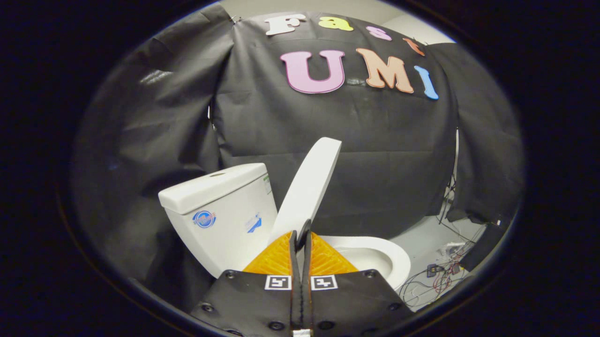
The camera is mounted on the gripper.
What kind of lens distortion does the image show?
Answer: Round, fisheye-style distortion
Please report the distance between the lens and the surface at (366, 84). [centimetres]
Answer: 56.2
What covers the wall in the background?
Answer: Black fabric or sheeting
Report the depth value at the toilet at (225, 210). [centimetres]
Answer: 28.0
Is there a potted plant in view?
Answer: No, there isn't
